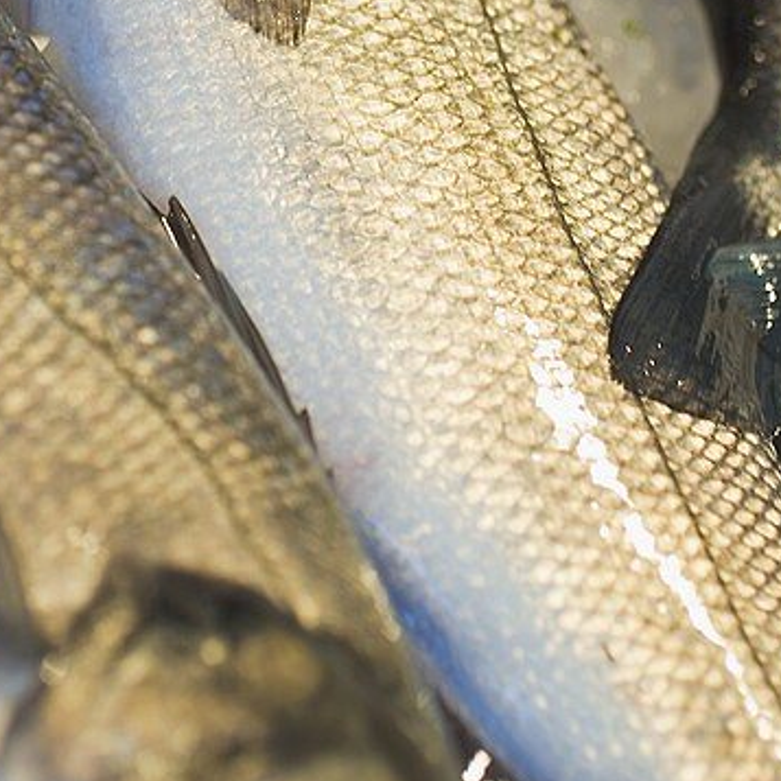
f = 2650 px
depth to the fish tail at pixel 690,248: 0.370 metres.
